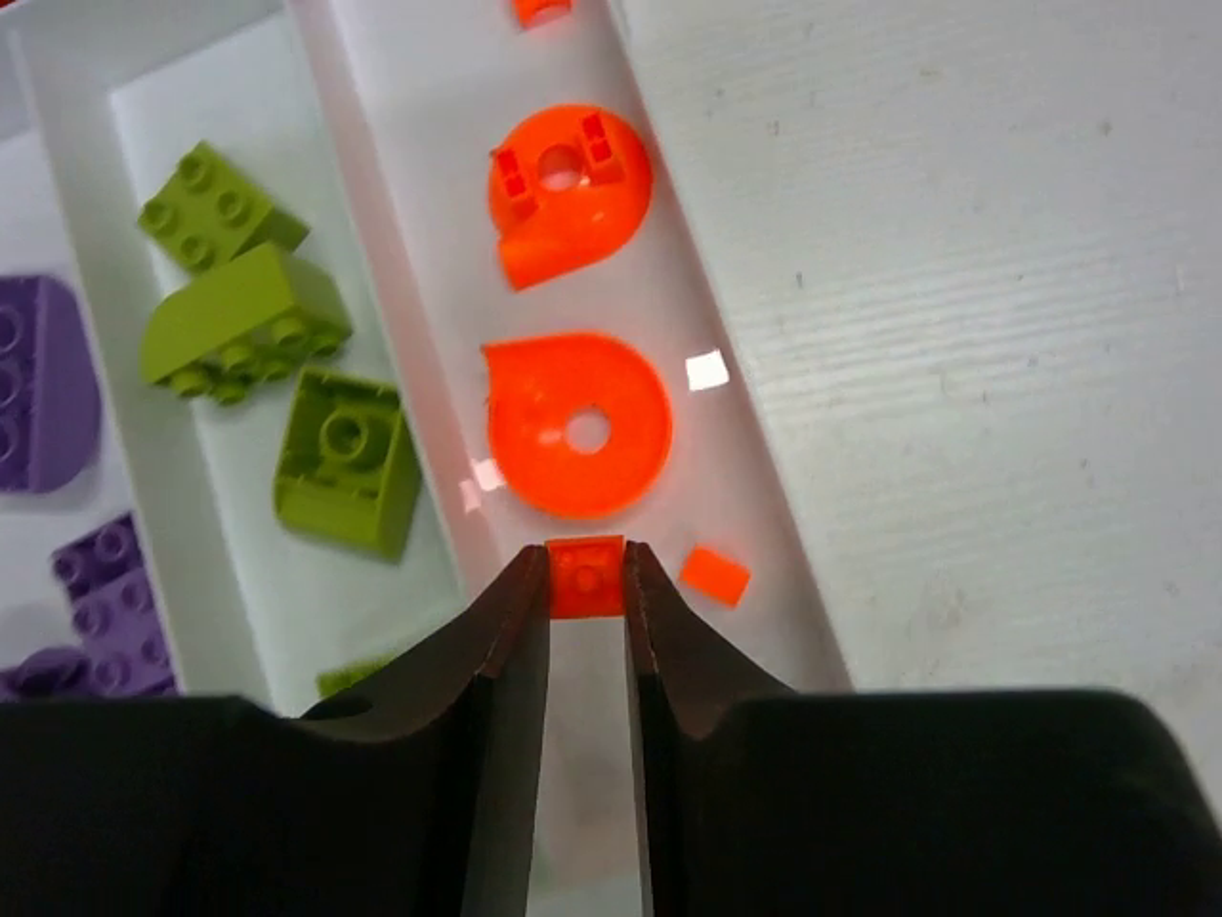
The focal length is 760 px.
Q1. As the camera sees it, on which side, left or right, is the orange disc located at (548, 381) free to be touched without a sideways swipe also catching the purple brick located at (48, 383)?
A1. right

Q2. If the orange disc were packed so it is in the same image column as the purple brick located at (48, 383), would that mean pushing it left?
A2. yes

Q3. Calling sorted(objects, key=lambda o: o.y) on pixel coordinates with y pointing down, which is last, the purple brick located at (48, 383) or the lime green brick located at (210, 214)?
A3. the purple brick

